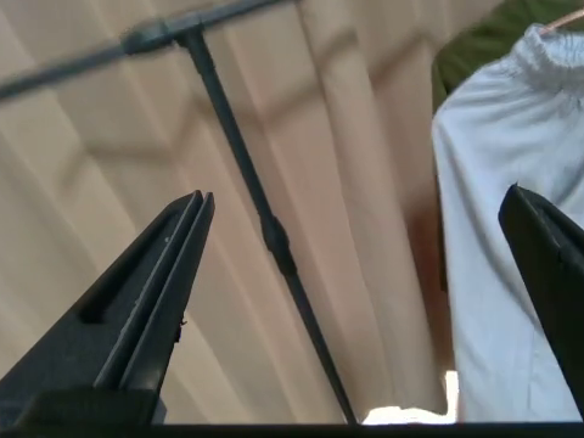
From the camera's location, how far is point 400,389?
106.3 centimetres

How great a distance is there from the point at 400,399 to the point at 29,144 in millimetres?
1051

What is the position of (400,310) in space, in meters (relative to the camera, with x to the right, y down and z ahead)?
(0.244, 0.206, 0.873)

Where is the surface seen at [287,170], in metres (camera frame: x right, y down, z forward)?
(-0.009, -0.094, 0.778)

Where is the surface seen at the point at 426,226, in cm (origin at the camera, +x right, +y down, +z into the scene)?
(30.1, 1.7, 86.8)

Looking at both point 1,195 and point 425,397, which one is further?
point 425,397

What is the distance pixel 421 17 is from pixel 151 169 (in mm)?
512

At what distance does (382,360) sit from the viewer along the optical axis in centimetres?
105.8

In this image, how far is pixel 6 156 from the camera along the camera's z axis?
25.33 inches

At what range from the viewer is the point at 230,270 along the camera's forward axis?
796 mm

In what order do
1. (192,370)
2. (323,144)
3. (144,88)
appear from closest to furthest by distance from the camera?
1. (144,88)
2. (323,144)
3. (192,370)

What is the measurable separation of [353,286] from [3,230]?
0.67m

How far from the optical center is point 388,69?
0.70 m

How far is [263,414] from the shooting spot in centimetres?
102.1

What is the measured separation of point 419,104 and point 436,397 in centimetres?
80.3

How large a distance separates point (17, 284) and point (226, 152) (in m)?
0.44

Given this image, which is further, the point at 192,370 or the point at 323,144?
the point at 192,370

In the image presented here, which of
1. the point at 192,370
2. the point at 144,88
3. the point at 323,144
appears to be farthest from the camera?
the point at 192,370

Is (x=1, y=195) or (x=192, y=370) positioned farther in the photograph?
(x=192, y=370)

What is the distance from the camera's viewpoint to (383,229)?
2.443ft

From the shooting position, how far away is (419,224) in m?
0.87

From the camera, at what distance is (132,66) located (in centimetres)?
59.7

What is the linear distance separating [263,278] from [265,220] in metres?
0.27
